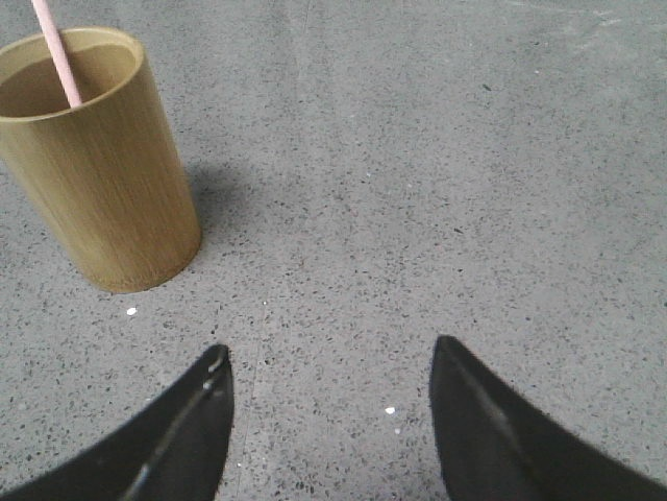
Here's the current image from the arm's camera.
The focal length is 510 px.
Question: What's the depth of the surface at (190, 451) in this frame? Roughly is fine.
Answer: Roughly 8 cm

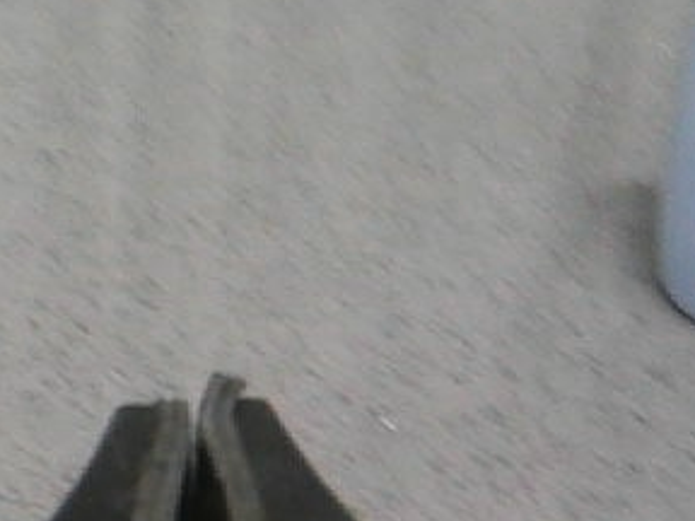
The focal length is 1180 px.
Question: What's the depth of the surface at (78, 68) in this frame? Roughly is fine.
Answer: Roughly 50 cm

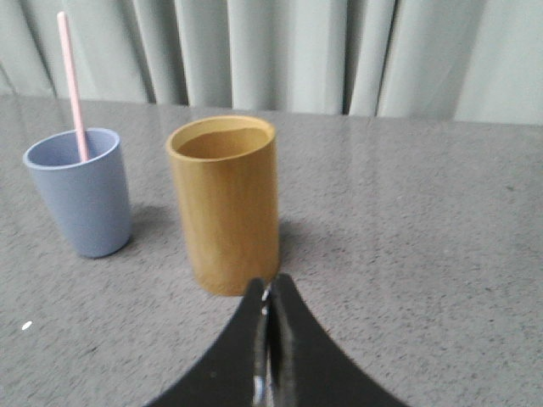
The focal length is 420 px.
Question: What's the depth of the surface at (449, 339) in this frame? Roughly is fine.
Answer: Roughly 30 cm

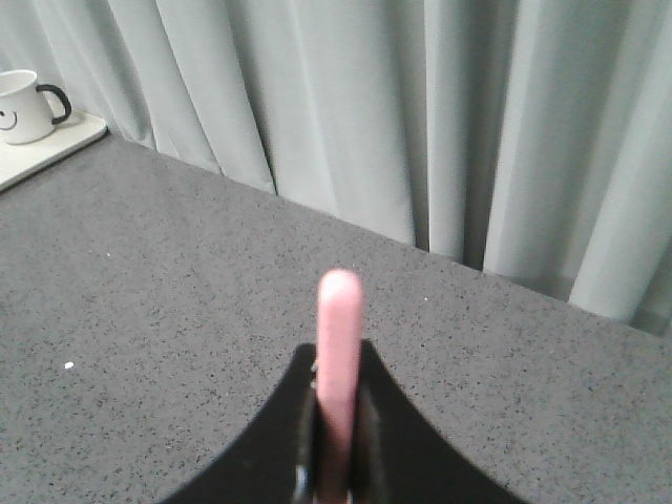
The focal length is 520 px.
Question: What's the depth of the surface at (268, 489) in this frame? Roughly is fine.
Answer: Roughly 6 cm

